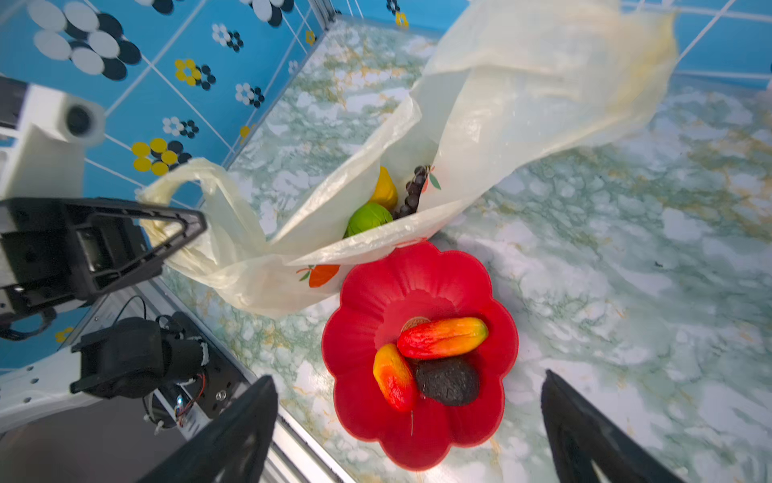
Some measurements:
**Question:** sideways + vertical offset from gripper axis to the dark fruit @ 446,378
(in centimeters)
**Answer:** 4.8 centimeters right, 19.4 centimeters down.

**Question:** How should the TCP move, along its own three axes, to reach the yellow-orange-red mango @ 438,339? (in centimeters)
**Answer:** 4.3 centimeters right, 17.9 centimeters down, 18.9 centimeters forward.

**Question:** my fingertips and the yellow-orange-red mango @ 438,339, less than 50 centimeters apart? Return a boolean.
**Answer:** True

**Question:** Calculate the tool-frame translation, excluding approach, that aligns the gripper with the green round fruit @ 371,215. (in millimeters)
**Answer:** 45 millimeters left, 57 millimeters down.

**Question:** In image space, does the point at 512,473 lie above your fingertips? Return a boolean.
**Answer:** False.

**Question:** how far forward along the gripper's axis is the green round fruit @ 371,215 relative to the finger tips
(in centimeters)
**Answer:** Approx. 28.1 centimeters.

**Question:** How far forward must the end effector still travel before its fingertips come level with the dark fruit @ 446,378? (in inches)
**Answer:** Approx. 5.9 inches.

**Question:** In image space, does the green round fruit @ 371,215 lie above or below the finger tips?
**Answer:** Above.

